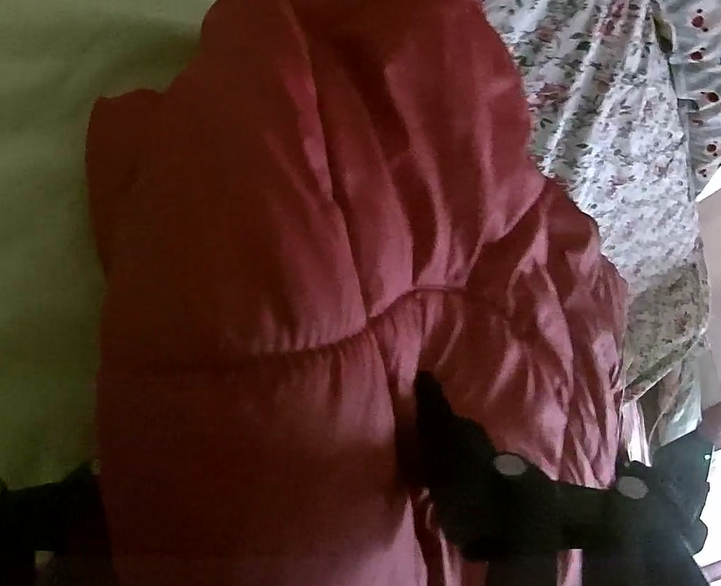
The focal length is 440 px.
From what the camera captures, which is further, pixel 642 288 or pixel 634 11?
pixel 642 288

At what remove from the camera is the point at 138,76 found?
155 millimetres

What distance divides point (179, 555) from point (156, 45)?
0.200 m

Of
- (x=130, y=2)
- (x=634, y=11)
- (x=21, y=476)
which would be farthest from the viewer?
(x=634, y=11)

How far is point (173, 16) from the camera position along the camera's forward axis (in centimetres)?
17.1

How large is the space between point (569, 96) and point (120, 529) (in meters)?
0.458

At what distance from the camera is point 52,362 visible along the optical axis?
114 mm

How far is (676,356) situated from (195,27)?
1.088m

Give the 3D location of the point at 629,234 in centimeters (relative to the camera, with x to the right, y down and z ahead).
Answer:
(46.6, -9.2, 64.3)

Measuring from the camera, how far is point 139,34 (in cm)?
15.6

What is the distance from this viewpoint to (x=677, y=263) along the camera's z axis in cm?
78.5

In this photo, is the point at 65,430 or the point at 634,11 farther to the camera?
the point at 634,11

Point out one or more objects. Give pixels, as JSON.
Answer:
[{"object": "red quilted puffer jacket", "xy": [329, 244]}]

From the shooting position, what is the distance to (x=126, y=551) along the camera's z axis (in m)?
0.064

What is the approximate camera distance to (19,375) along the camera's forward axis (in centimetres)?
10.3

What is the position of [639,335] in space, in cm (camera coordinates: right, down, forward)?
(64.7, 10.5, 85.5)

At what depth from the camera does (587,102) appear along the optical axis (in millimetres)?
376

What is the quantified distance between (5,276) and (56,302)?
20 mm
